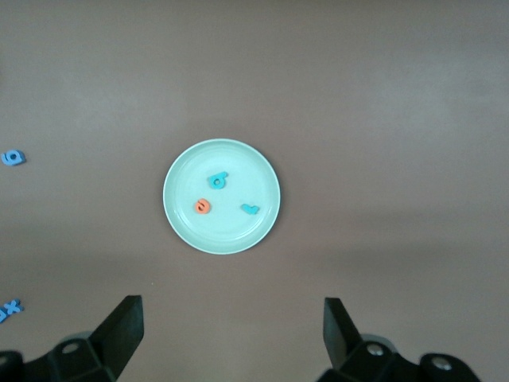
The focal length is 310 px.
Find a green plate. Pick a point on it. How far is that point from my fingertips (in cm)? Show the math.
Where the fingertips would meet: at (236, 304), depth ≈ 16.4 cm
Green plate: at (232, 227), depth ≈ 55.1 cm
Ahead = object depth − fingertip depth = 55.1 − 16.4 = 38.7 cm
Right of the fingertips ≈ -3.2 cm
Down from the fingertips ≈ 0.3 cm
Distance = √(ahead² + right² + down²) = √(38.7² + (-3.2)² + 0.3²) = 38.8 cm
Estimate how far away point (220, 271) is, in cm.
56.9
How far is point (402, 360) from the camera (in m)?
0.107
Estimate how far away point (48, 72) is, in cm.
51.5
